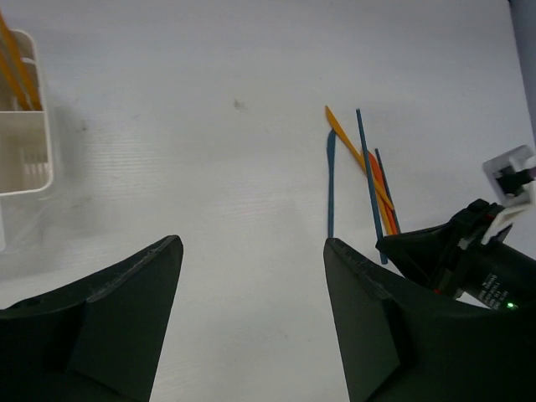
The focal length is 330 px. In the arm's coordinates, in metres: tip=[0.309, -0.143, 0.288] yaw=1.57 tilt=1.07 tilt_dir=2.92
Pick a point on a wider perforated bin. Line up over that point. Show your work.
Wider perforated bin: at (28, 163)
Spot straight below the gripper: (177, 249)
Gap right in the picture ≈ -0.158 m
Gap up in the picture ≈ 0.089 m
Picture right, in the arm's axes = (cos(yaw), sin(yaw)) = (cos(1.57), sin(1.57)) = (0.001, 1.000)
Picture up, in the arm's axes = (-sin(yaw), cos(yaw)) = (-1.000, 0.001)
Move = gap right × picture right + gap up × picture up = -0.158 × (0.001, 1.000) + 0.089 × (-1.000, 0.001) = (-0.089, -0.158) m
New position = tip + move = (0.309, -0.143) + (-0.089, -0.158) = (0.220, -0.301) m
Distance to move = √((-0.089)² + (-0.158)²) = 0.181 m
Lined up already (within 0.02 m)? 0.181 ≥ 0.02, so no
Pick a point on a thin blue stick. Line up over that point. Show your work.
Thin blue stick: at (358, 112)
Spot straight below the gripper: (177, 249)
Gap right in the picture ≈ 0.264 m
Gap up in the picture ≈ 0.214 m
Picture right, in the arm's axes = (cos(yaw), sin(yaw)) = (cos(1.57), sin(1.57)) = (0.001, 1.000)
Picture up, in the arm's axes = (-sin(yaw), cos(yaw)) = (-1.000, 0.001)
Move = gap right × picture right + gap up × picture up = 0.264 × (0.001, 1.000) + 0.214 × (-1.000, 0.001) = (-0.214, 0.264) m
New position = tip + move = (0.309, -0.143) + (-0.214, 0.264) = (0.095, 0.121) m
Distance to move = √((-0.214)² + 0.264²) = 0.340 m
Lined up already (within 0.02 m)? 0.340 ≥ 0.02, so no
